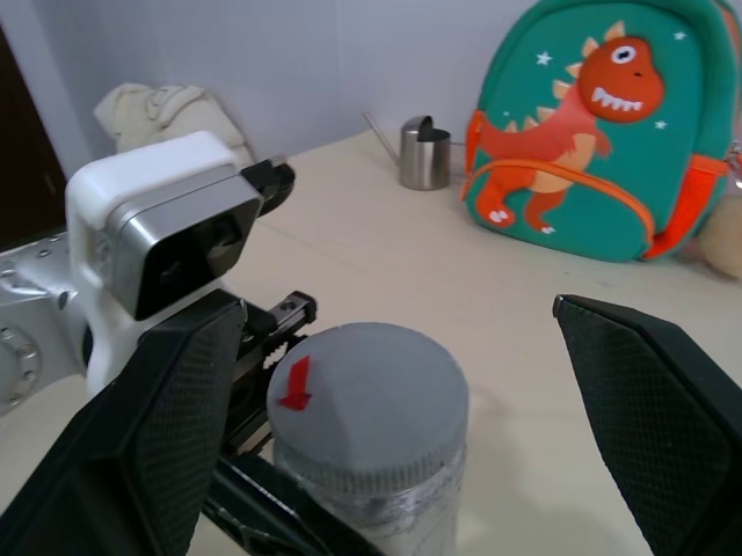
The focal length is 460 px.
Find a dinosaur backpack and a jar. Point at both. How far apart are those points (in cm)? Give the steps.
Dinosaur backpack: pixel (591, 129), depth ~ 44.9 cm
Jar: pixel (383, 510), depth ~ 11.5 cm
Gap in the image plane ~ 29.9 cm
Depth gap = 44.9 - 11.5 = 33.4 cm
Distance = sqrt(gap in the image plane**2 + depth gap**2) = sqrt(29.9**2 + 33.4**2) = 44.8 cm
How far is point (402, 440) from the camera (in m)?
0.118
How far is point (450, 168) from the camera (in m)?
0.707
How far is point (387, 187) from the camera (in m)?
0.669
